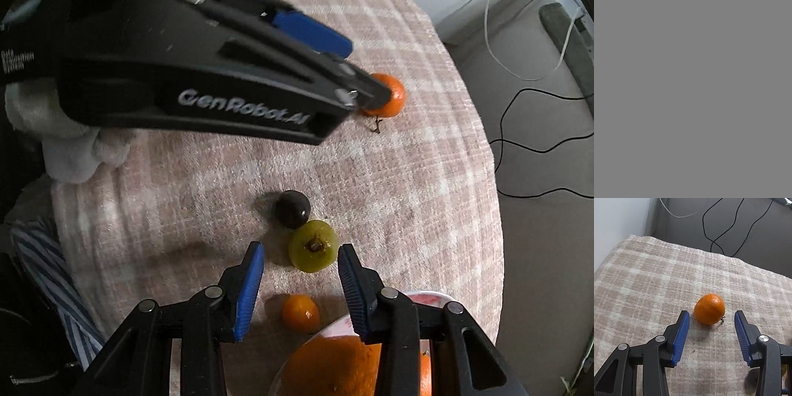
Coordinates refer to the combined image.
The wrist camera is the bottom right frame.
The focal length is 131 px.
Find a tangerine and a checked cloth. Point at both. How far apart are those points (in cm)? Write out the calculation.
Tangerine: pixel (710, 309), depth: about 14.1 cm
Checked cloth: pixel (640, 287), depth: about 15.8 cm
Gap across the image: about 9.7 cm
Depth gap = 15.8 - 14.1 = 1.7 cm
Total distance = sqrt(gap across the image^2 + depth gap^2) = sqrt(9.7^2 + 1.7^2) = 9.8 cm
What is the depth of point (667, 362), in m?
0.06
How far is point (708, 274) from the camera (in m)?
0.22
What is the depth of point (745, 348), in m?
0.08
